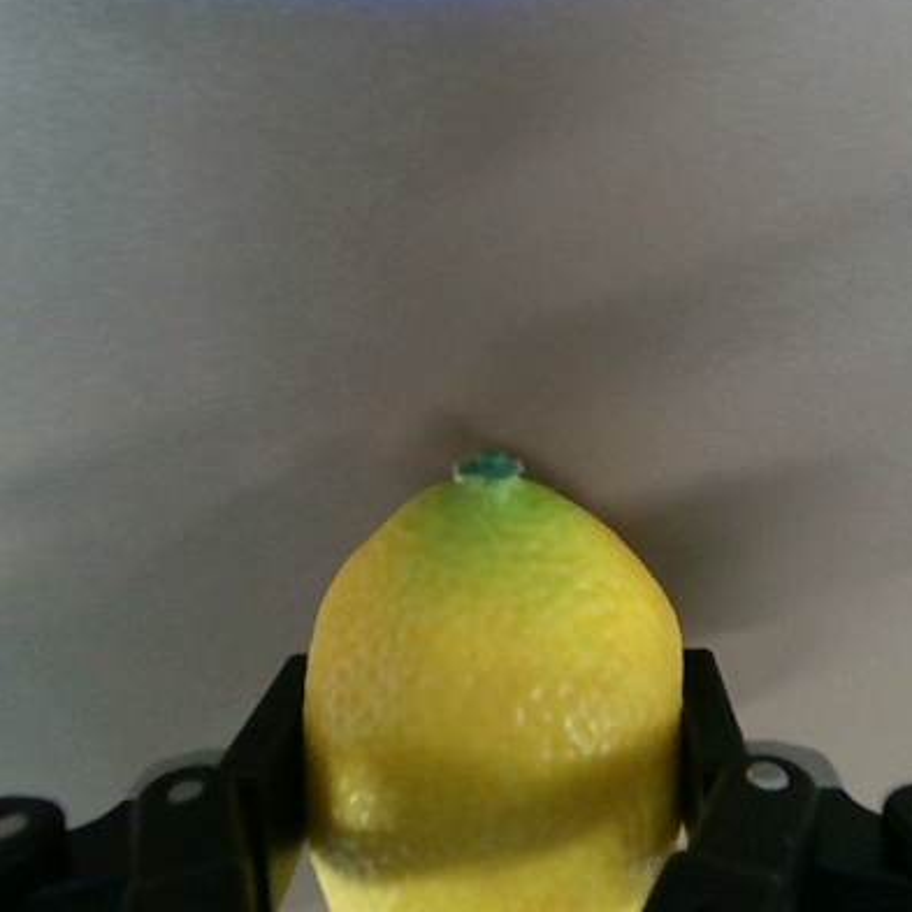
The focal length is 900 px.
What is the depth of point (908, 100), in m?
0.129
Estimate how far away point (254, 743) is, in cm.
12.5
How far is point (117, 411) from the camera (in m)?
0.154
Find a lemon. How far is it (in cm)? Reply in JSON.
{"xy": [490, 715], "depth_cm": 11.8}
